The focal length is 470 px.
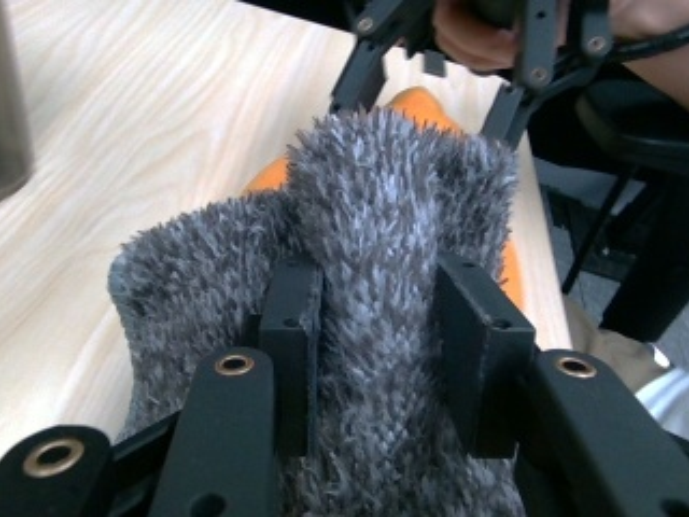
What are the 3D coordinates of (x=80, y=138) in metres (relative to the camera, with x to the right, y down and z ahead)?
(-0.157, -0.071, 0.273)

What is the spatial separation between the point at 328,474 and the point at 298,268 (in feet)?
0.13

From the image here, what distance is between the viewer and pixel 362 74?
0.583 feet

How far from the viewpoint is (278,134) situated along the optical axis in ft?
1.04

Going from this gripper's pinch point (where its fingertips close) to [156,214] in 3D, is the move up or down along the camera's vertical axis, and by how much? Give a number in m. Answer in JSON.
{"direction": "up", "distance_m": 0.031}

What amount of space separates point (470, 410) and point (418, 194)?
0.151ft

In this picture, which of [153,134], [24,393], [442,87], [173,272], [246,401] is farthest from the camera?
[442,87]

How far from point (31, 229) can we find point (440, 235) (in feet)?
0.68

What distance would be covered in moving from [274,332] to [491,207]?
6.8cm

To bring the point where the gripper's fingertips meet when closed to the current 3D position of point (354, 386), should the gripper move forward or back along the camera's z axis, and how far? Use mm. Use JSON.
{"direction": "back", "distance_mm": 25}

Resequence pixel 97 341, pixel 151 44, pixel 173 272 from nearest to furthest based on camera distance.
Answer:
pixel 173 272 < pixel 97 341 < pixel 151 44

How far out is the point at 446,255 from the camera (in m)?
0.11

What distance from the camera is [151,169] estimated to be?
269mm

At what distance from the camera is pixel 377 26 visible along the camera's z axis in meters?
0.18

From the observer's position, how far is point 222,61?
0.36 m

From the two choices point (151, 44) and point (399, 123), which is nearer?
point (399, 123)

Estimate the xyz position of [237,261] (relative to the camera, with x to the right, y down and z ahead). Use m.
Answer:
(-0.026, 0.001, 0.112)

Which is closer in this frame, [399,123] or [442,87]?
[399,123]

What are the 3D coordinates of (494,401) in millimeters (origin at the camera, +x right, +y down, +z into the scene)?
(25, 24, 79)

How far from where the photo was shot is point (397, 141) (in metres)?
0.11

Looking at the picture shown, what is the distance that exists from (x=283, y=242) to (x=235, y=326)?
24mm

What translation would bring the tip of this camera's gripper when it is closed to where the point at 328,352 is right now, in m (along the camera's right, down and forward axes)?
(-0.010, 0.011, -0.022)

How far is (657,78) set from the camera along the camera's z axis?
1.005ft

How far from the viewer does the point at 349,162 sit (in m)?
0.10

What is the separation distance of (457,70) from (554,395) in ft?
1.44

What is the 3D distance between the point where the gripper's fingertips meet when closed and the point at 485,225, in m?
0.03

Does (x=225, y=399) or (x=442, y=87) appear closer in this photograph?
(x=225, y=399)
